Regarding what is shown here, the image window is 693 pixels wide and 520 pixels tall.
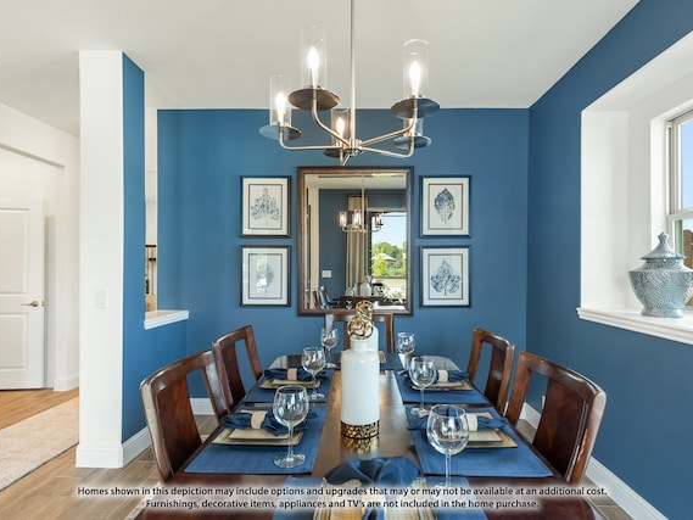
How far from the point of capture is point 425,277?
3458mm

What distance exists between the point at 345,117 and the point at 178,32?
4.00 ft

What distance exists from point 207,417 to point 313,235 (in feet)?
5.72

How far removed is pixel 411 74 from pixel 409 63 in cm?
4

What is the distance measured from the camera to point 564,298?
2869 mm

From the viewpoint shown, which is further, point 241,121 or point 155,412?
point 241,121

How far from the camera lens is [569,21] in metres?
2.22

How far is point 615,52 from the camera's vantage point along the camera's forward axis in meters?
2.27

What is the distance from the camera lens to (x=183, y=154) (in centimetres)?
349

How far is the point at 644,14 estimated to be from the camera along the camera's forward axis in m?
2.02

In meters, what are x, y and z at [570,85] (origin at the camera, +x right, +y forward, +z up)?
(1.50, 2.78, 1.17)

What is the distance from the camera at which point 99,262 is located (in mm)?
2580

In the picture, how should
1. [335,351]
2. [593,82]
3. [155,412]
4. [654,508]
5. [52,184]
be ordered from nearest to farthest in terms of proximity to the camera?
[155,412] < [654,508] < [593,82] < [335,351] < [52,184]

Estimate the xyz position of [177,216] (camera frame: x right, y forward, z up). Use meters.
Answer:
(-1.43, 3.48, 0.37)

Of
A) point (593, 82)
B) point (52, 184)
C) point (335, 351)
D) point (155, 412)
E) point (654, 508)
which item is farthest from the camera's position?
point (52, 184)

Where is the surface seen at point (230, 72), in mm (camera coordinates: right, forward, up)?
(-798, 2839, 1294)

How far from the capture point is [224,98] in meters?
3.27

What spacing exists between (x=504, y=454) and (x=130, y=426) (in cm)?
247

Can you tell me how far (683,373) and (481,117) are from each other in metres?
2.39

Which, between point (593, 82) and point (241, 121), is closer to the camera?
point (593, 82)

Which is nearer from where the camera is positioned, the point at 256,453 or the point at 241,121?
the point at 256,453

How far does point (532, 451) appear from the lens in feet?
3.90

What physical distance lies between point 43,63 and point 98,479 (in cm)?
268
